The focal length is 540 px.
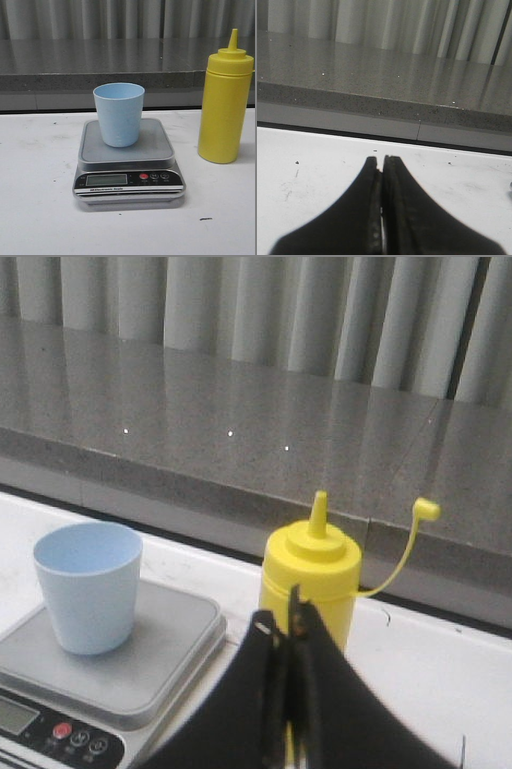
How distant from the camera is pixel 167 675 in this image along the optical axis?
0.405 m

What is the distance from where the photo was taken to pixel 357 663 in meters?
0.485

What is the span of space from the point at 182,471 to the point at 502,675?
0.382 m

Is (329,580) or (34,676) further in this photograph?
(34,676)

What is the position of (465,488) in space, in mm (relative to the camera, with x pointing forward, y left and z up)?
(639, -252, 30)

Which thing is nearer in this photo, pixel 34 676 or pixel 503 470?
pixel 34 676

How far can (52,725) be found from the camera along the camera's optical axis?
14.84 inches

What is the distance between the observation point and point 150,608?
1.545 ft

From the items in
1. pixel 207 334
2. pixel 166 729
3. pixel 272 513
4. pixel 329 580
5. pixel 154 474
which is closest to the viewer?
pixel 329 580

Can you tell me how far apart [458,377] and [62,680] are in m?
0.959

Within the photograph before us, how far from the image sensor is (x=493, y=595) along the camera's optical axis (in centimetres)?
53.5

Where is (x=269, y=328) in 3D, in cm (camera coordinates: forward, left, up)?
(120.0, -3.0, 41.3)

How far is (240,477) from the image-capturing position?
23.96 inches

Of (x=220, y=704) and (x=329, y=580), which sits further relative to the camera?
(x=329, y=580)

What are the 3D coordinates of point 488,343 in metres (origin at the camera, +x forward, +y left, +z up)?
(1.015, -0.445, 0.324)

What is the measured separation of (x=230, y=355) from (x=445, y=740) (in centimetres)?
101.0

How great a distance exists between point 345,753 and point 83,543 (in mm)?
385

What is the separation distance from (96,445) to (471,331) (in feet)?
2.496

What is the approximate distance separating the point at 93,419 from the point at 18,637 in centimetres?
38.3

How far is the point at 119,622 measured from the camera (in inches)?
16.06

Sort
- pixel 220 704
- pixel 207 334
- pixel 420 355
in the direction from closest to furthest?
pixel 220 704 < pixel 420 355 < pixel 207 334

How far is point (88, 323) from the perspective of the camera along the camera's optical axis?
1.341m

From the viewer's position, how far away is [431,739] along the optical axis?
416 mm
